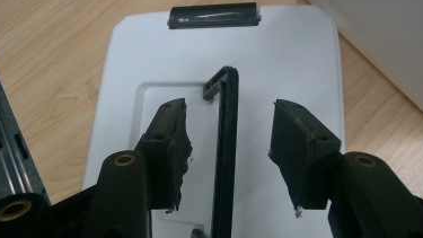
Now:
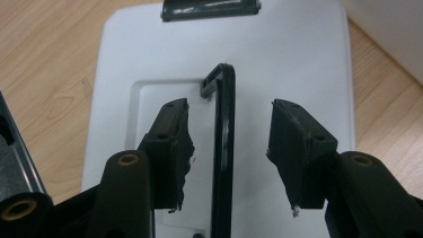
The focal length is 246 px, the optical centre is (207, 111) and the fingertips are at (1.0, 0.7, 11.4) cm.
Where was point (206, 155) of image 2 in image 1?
[209, 155]
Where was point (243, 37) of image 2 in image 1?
[244, 46]
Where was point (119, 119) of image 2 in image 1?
[122, 119]
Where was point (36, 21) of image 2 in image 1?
[44, 25]
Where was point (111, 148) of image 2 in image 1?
[113, 147]
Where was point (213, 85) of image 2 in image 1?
[217, 86]
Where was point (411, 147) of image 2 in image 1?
[395, 150]
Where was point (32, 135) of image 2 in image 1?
[33, 134]
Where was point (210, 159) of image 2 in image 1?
[212, 158]
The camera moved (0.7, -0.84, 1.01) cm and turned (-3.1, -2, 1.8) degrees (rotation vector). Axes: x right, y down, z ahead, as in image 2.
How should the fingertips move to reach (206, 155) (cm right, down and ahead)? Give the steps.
In image 1: (209, 155)
Lens distortion: small
Corrected for the turn = (209, 155) rotated by (3.1, 2, -1.8) degrees = (219, 141)
Parallax in y = 141 - 155 = -14 px
Pixels from centre = 141 - 111 = 30 px
Depth = (focal length * move down - pixels from centre * move ahead) / parallax = (246 * (-0.84) - 30 * 1.01) / (-14) = (-206.64 - 30.3) / (-14) = -236.94 / (-14) = 16.9 cm
Right of the camera = (x - centre x) * depth / focal length = (206 - 207) * 16.9 / 246 = -0.1 cm
Down from the camera = (y - centre y) * depth / focal length = (155 - 111) * 16.9 / 246 = 3.0 cm
Offset = (right, down, depth) - fingertips = (-0.1, 3.0, 16.9) - (1.0, 0.7, 11.4) = (-1.1, 2.3, 5.5) cm
Would closing now pinch that exact spot? no
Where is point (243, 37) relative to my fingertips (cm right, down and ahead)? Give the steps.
In image 1: (244, 46)
Lens distortion: small
Corrected for the turn = (244, 46) rotated by (3.1, 2, -1.8) degrees = (251, 30)
Parallax in x = 251 - 243 = 8 px, too small to triangulate
Estimated depth ~ 16.4 cm
Right of the camera = (x - centre x) * depth / focal length = (243 - 207) * 16.4 / 246 = 2.4 cm
Down from the camera = (y - centre y) * depth / focal length = (37 - 111) * 16.4 / 246 = -4.9 cm
Offset = (right, down, depth) - fingertips = (2.4, -4.9, 16.4) - (1.0, 0.7, 11.4) = (1.4, -5.6, 5.0) cm
Would closing now pinch that exact spot? no
